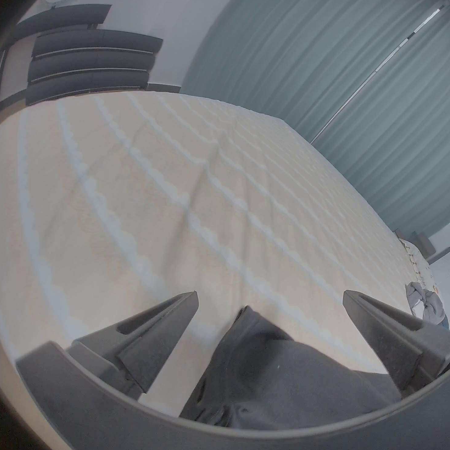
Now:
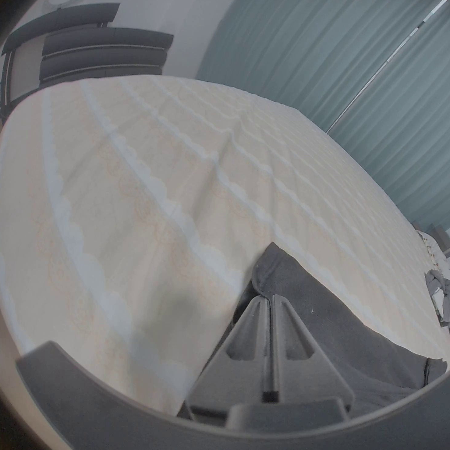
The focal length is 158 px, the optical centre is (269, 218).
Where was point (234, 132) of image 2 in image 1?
[210, 161]
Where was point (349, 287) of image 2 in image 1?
[320, 322]
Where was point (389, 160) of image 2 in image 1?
[373, 170]
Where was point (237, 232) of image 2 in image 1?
[207, 283]
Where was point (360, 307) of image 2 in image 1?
[330, 340]
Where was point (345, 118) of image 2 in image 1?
[331, 129]
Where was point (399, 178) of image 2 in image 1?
[383, 188]
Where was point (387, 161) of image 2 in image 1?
[372, 171]
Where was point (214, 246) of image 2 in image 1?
hidden
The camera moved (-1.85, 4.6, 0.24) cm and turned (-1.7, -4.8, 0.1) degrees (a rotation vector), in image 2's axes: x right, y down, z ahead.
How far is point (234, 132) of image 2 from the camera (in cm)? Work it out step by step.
In image 1: (210, 161)
Lens distortion: too large to triangulate
Depth by eye ≈ 25.2 cm
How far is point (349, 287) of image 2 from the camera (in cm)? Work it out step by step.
In image 1: (320, 322)
Lens distortion: too large to triangulate
Depth by eye ≈ 18.0 cm
